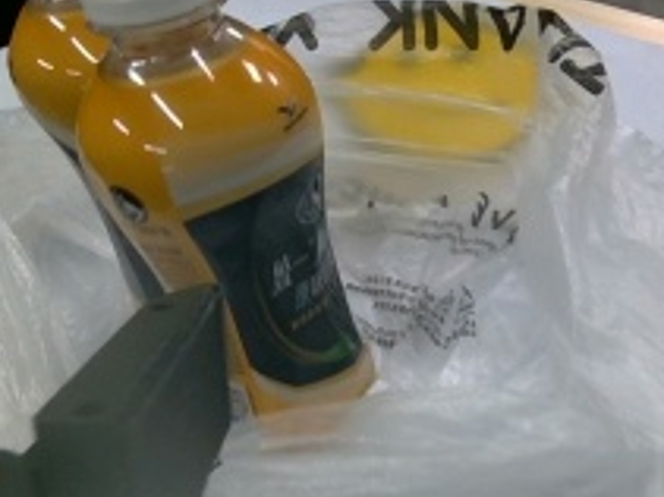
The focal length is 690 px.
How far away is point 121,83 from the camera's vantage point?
157 mm

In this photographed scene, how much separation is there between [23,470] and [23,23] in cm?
17.2

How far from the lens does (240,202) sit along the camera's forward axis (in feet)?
0.530

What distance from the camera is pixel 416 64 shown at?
29.2 centimetres

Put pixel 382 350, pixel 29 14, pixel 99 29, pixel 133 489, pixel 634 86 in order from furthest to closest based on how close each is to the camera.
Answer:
pixel 634 86 > pixel 382 350 > pixel 29 14 > pixel 99 29 > pixel 133 489

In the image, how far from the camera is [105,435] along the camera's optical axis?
6.7cm

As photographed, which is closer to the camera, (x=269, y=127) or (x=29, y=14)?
(x=269, y=127)

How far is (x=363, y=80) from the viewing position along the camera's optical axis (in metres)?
0.305

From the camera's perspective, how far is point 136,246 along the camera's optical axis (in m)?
0.181

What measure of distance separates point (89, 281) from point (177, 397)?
25.5 cm

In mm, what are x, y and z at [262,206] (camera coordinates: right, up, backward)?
(-16, 10, -165)

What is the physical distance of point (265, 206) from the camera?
166 mm

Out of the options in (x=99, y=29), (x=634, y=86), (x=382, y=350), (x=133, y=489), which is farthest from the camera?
(x=634, y=86)

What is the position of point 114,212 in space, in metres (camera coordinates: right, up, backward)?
(-0.052, 0.008, -0.171)

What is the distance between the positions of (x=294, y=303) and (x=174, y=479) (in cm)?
11.3

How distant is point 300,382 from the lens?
207mm

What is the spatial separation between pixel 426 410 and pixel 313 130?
97 millimetres

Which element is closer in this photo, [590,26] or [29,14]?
[29,14]

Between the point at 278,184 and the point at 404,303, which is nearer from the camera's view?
the point at 278,184

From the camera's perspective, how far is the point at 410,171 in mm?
306

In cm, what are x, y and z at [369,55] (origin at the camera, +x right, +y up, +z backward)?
(1.7, 8.3, -29.9)

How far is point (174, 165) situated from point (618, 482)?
0.520 ft
